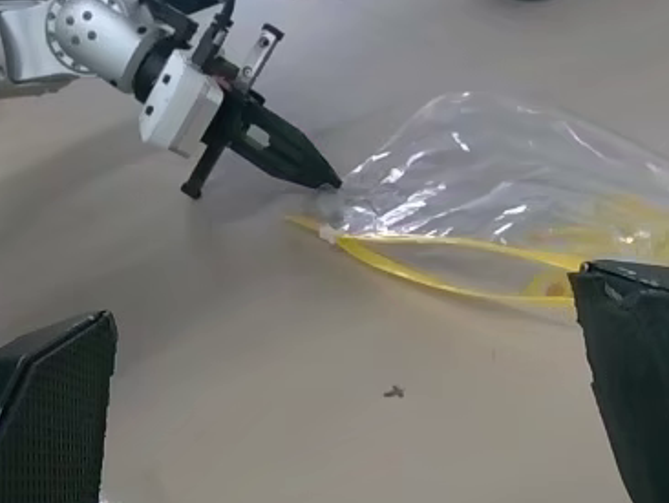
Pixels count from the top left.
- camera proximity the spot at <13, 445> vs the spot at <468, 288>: the spot at <13, 445>
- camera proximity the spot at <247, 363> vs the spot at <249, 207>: the spot at <247, 363>
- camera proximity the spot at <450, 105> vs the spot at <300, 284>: the spot at <300, 284>
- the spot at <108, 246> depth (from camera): 43.5 centimetres
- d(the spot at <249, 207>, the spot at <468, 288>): 15.5 centimetres
